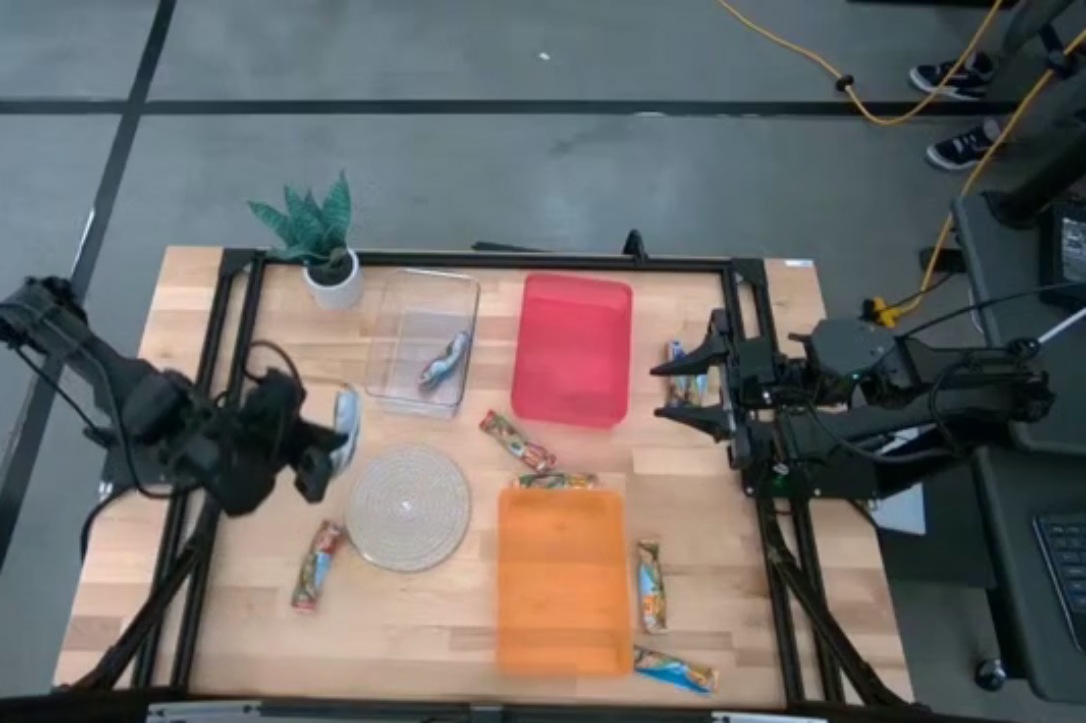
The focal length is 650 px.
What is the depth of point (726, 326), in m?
0.739
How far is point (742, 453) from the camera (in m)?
0.678
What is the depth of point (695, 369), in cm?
77.2
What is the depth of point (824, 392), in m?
0.698
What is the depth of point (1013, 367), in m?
0.725
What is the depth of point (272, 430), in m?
0.701
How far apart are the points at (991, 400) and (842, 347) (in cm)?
34.2
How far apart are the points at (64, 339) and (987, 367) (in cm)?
98.6
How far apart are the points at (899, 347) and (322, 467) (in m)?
0.628
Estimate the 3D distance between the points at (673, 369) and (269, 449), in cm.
46.8
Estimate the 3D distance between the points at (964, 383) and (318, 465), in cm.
72.1
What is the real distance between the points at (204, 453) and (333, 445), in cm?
19.7
